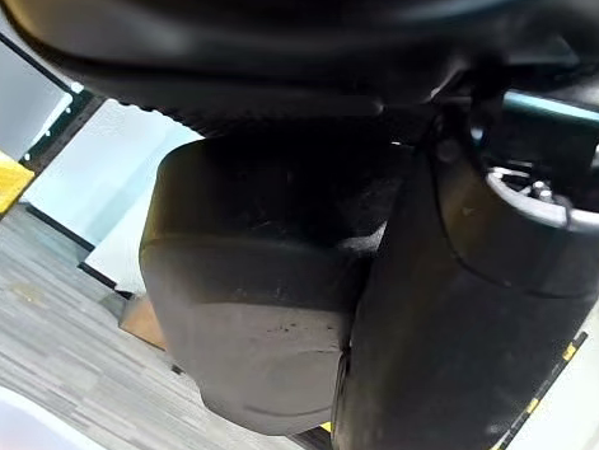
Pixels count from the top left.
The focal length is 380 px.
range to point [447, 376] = 8.5 centimetres.
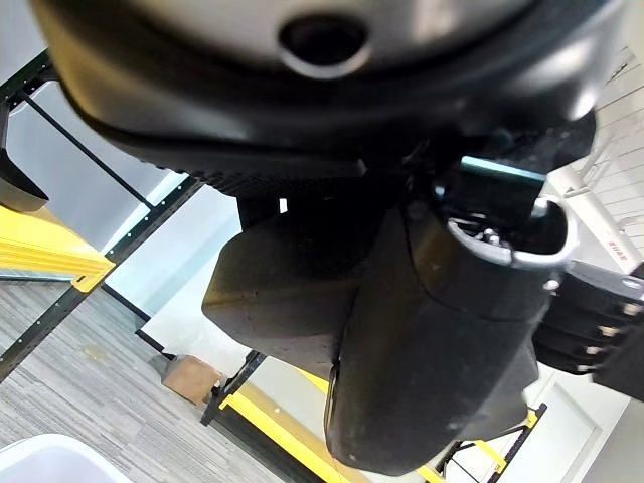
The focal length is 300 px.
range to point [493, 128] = 6.1 centimetres.
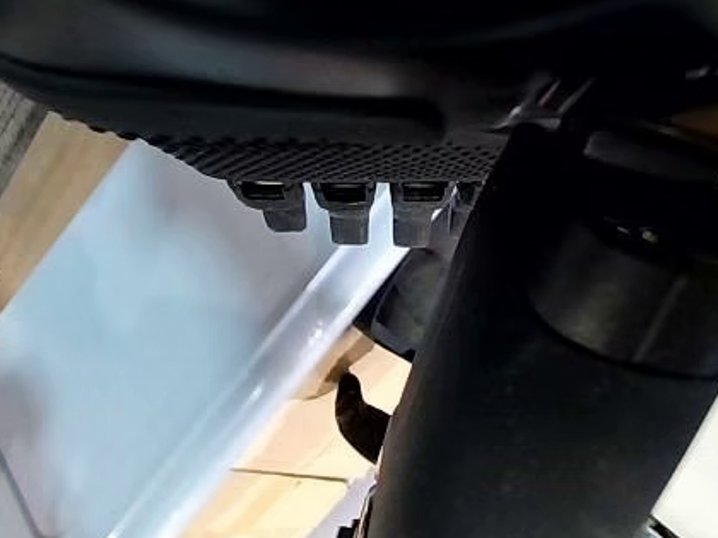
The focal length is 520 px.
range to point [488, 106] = 6.2 centimetres.
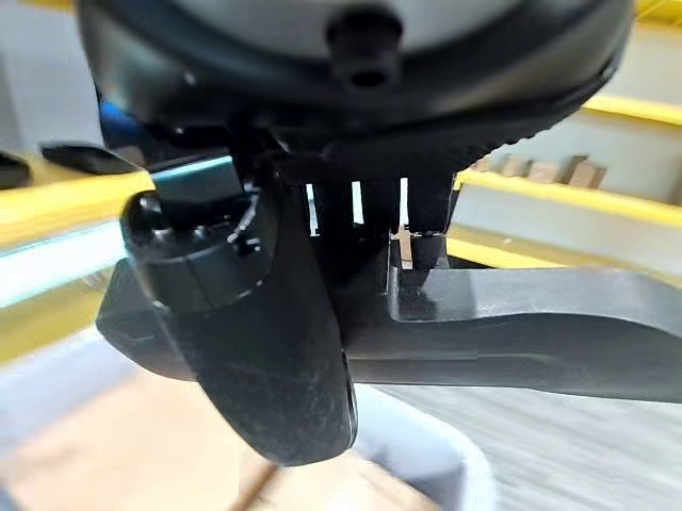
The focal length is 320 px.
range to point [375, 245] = 12.2 centimetres.
